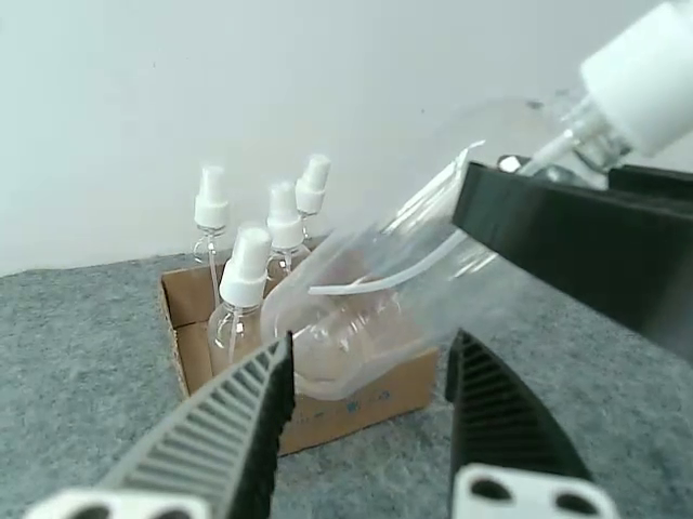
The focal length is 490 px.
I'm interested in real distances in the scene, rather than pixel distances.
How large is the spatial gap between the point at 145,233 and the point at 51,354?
18.4 cm

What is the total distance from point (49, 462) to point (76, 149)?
274mm

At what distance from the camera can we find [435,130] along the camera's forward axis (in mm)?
536

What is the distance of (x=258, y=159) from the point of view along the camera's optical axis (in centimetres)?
49.1

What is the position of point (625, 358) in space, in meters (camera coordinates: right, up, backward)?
(0.237, -0.080, -0.417)

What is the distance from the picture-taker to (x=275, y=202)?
0.234m

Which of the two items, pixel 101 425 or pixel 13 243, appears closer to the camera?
pixel 101 425

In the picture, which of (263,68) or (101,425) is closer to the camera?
(101,425)

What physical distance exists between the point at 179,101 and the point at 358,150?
0.185 meters

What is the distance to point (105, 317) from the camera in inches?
14.48

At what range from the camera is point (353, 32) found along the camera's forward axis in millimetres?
447

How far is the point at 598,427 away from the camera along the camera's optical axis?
0.363 metres

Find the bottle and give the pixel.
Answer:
[379, 293]

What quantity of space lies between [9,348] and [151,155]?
0.203 m

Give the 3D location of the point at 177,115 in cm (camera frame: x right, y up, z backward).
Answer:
(-15.2, 13.4, -44.0)

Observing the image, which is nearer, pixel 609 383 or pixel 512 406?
pixel 512 406

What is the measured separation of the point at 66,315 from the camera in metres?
0.369

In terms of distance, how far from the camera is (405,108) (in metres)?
0.508
